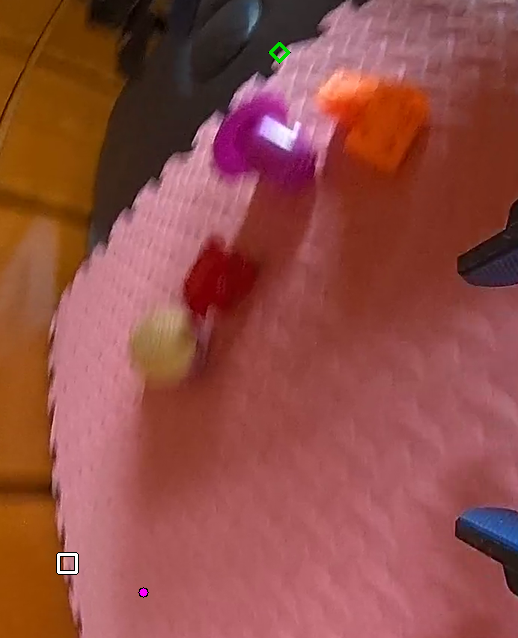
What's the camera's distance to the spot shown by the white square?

About 401 mm from the camera.

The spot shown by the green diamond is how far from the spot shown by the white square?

It's about 528 mm.

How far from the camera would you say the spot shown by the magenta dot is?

I'd say 288 mm.

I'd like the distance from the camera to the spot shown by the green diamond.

It's about 368 mm away.

